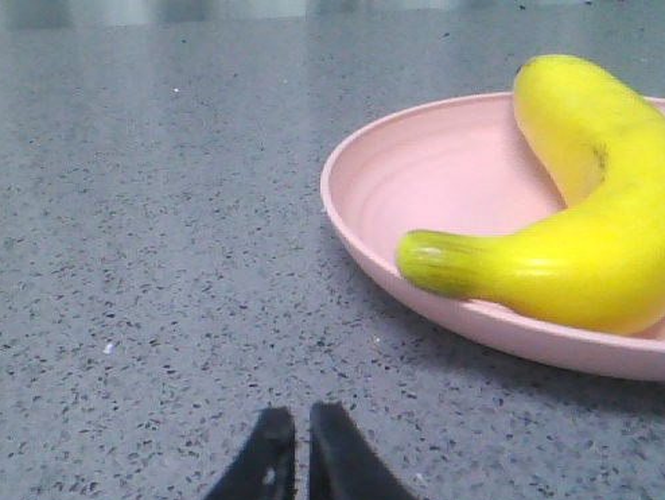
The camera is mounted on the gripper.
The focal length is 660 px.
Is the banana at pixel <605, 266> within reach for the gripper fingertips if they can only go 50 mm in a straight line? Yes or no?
No.

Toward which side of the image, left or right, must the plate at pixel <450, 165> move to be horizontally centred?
Left.

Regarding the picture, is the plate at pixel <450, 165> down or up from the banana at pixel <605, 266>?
Up.

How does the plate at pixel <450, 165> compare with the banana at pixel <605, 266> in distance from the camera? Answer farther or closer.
Farther.

